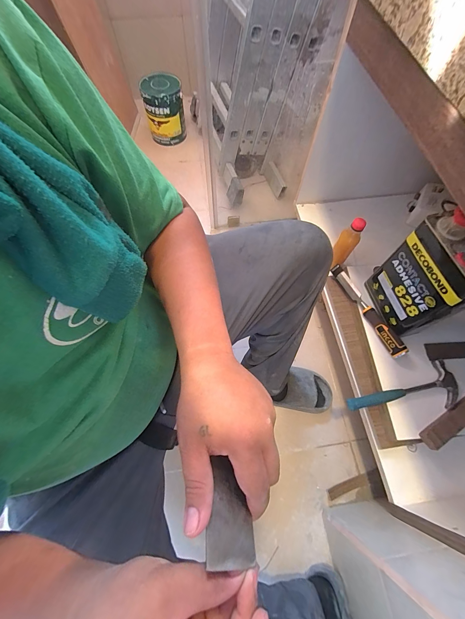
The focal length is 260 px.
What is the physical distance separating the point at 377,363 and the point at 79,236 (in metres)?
0.664

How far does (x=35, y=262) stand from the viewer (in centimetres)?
16.5

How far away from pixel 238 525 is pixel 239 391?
0.336 ft

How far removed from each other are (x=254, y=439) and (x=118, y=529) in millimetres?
304

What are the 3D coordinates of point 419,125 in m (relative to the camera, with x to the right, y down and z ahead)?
(0.274, -0.270, 0.386)

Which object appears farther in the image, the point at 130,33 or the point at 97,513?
the point at 130,33

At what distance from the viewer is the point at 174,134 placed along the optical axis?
1.210 meters

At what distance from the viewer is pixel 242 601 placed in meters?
0.185

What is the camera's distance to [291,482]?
682 millimetres

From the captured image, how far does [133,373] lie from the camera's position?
0.300 metres

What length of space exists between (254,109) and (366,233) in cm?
58.8

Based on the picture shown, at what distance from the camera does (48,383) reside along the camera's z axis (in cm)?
23.3

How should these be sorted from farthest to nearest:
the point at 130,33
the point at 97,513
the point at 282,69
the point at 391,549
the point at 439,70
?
the point at 130,33, the point at 282,69, the point at 391,549, the point at 97,513, the point at 439,70

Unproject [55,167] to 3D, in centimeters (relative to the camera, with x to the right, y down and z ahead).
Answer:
(-11.0, -8.9, 16.4)

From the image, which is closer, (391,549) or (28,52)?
(28,52)

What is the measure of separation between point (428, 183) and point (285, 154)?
0.542 meters

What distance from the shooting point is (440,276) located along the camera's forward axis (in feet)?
1.580

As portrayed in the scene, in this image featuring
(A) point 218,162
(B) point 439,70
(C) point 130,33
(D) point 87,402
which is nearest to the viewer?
(D) point 87,402

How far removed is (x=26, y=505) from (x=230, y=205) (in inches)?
39.83

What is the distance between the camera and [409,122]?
15.91 inches

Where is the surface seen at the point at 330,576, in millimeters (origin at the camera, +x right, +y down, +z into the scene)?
(213, 583, 573)

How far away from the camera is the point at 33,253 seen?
6.29 inches

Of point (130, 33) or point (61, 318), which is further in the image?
point (130, 33)
